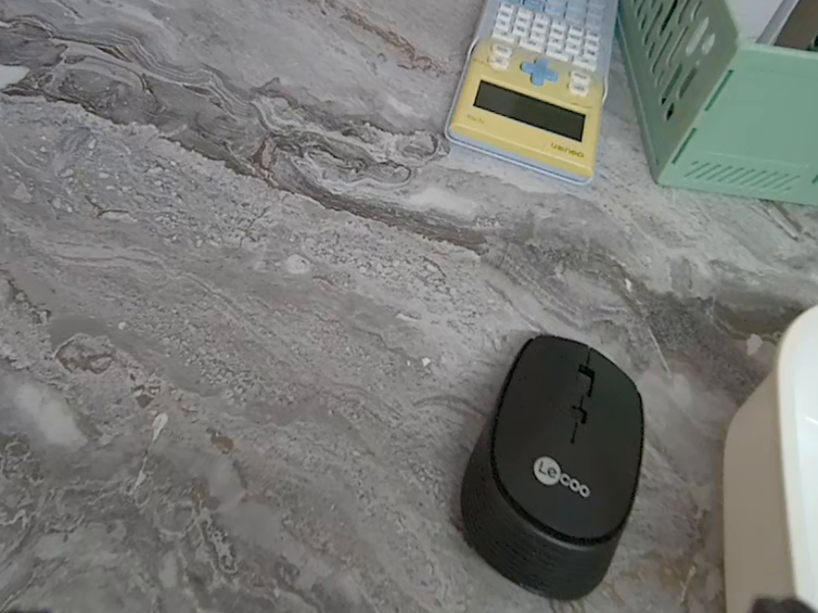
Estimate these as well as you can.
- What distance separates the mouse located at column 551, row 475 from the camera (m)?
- 0.250 meters
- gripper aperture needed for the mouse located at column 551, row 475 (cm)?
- 5.5 centimeters
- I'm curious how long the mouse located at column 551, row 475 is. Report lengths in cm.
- 8.7 centimeters
